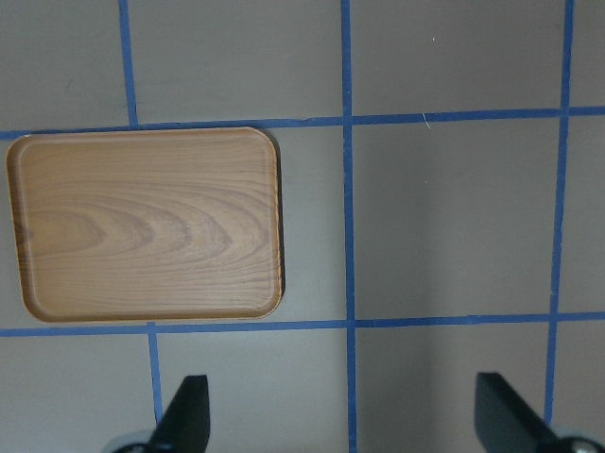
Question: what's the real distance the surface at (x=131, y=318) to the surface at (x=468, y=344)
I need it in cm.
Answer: 40.9

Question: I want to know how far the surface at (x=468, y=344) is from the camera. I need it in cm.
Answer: 52.9

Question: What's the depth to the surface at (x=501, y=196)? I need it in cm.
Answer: 50.1

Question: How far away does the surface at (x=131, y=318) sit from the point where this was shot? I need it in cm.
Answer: 52.9

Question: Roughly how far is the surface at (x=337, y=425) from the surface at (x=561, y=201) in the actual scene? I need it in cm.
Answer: 37.9

